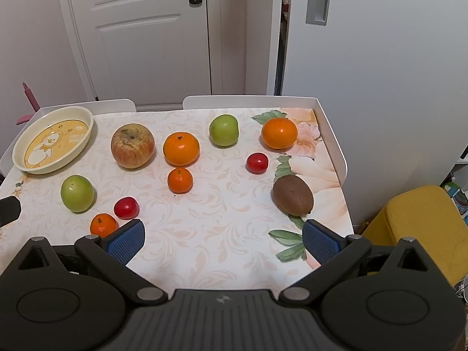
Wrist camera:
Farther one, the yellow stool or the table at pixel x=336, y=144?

Farther: the yellow stool

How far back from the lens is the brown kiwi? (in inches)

Somewhere near 12.6 inches.

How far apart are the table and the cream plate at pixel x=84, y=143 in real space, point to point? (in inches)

Approximately 17.9 inches.

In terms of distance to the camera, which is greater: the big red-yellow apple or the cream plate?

The cream plate, I'd say.

